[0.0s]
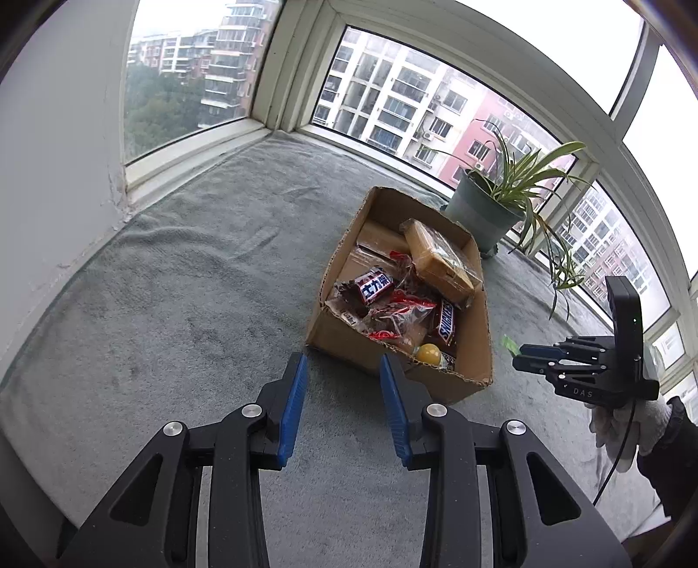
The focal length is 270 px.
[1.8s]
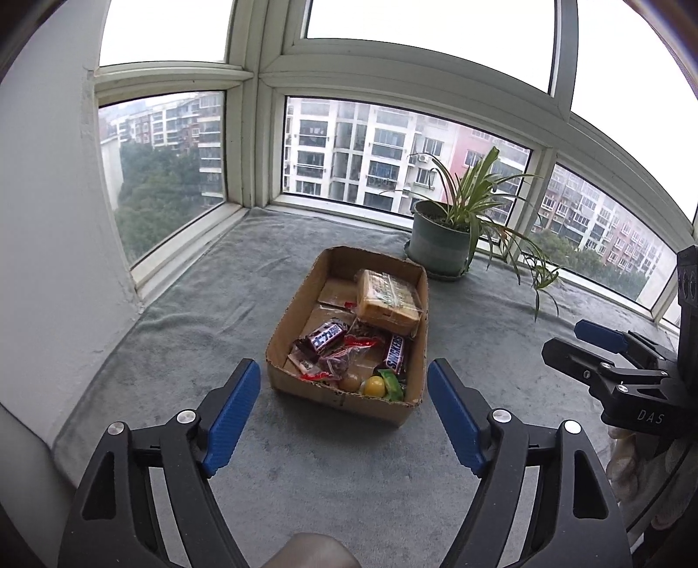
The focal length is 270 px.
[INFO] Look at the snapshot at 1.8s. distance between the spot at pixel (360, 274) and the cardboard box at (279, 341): 7 inches
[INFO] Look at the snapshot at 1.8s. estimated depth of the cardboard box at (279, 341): 12 inches
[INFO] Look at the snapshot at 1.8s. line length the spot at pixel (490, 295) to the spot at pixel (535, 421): 11 inches
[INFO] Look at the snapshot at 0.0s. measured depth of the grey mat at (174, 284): 9 inches
